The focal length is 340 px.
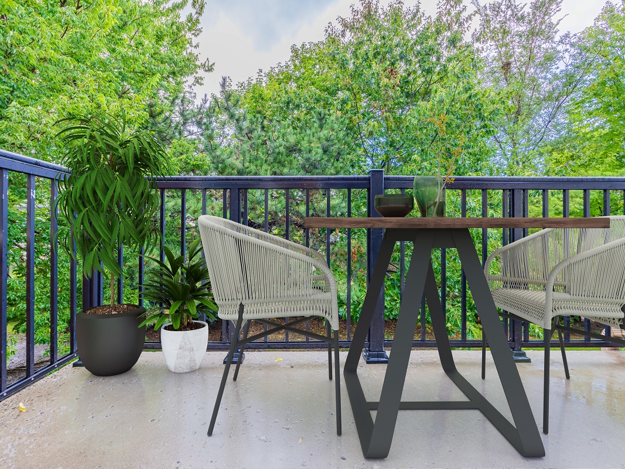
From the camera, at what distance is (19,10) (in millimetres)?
4176

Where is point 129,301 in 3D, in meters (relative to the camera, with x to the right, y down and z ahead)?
(-2.51, 0.92, 4.61)

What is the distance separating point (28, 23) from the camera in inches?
169

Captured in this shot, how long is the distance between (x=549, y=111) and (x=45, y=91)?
10.1 meters

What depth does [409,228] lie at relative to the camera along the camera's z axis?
120cm

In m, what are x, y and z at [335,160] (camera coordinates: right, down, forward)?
(0.35, -1.14, 5.14)

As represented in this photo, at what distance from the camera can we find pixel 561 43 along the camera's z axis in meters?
8.02

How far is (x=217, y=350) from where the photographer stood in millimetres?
2107

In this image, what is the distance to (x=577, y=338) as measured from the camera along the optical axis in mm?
2945

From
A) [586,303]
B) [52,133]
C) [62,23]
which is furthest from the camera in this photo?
[62,23]

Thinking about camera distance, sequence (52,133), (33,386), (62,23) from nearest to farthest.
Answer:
(33,386)
(52,133)
(62,23)

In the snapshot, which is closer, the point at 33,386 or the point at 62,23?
the point at 33,386

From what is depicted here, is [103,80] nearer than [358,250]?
No

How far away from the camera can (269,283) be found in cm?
133

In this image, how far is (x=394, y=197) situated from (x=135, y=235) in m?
1.29

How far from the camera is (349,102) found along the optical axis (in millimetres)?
6031

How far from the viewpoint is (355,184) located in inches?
78.1

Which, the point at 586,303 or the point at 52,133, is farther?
the point at 52,133

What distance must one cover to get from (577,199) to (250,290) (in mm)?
7771

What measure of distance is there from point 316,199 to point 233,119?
1814 millimetres

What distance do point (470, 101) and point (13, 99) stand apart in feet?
21.1

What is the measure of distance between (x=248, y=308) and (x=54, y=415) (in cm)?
92

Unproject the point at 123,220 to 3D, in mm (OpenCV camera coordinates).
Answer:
(-934, -71, 1660)
